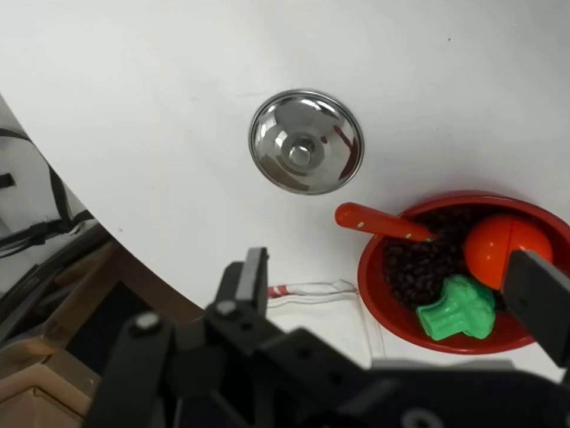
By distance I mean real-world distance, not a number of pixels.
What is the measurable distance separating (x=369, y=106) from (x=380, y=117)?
12mm

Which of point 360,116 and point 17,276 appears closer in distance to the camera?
point 360,116

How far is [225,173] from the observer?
1.251 feet

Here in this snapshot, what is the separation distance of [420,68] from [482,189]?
10.9 centimetres

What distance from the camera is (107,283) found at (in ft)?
1.961

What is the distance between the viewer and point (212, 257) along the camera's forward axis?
0.447 metres

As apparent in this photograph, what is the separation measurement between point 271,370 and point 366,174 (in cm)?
27.2

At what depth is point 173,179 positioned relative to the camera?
0.399 metres

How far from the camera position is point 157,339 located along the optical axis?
0.330 feet

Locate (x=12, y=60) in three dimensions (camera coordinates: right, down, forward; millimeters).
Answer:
(-224, -126, 368)

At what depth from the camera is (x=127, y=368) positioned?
92 millimetres

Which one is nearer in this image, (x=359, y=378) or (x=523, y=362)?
(x=359, y=378)

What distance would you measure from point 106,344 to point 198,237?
0.891 feet

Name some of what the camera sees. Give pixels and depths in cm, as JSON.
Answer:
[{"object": "silver lid", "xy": [306, 139], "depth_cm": 33.7}, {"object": "red utensil handle", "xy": [376, 223], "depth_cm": 26.4}]

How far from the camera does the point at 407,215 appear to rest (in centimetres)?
30.4

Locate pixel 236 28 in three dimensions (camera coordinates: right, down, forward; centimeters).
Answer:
(-3.3, -12.9, 30.5)

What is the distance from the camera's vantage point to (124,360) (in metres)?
0.094

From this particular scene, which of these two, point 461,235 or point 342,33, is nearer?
point 342,33
